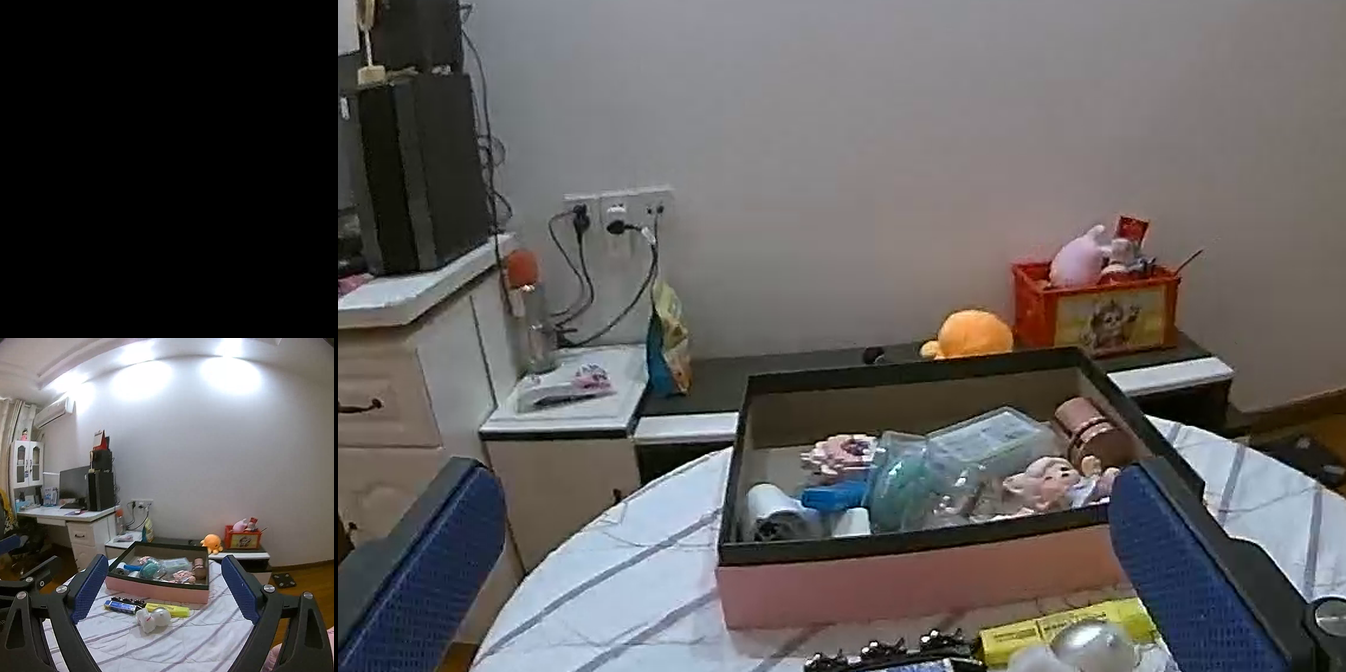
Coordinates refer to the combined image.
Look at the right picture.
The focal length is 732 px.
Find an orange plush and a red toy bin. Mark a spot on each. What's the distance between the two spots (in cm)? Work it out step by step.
Orange plush: at (971, 334), depth ≈ 131.9 cm
Red toy bin: at (1096, 302), depth ≈ 138.2 cm
Difference across the image ≈ 28.4 cm
Depth difference = 138.2 - 131.9 = 6.3 cm
Total distance = √(difference across the image² + depth difference²) = √(28.4² + 6.3²) = 29.1 cm
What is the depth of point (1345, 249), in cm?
159.7
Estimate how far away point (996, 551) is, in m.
0.356
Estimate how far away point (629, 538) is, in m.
0.454
